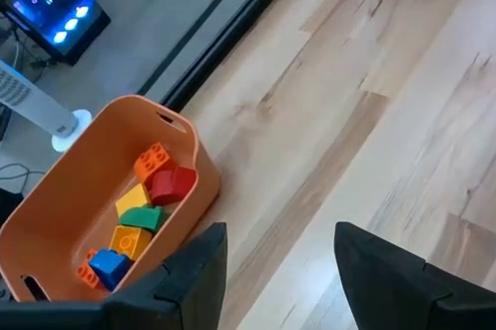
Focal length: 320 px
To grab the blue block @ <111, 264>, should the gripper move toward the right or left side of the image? Left.
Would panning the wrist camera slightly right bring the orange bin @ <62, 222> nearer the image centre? No.
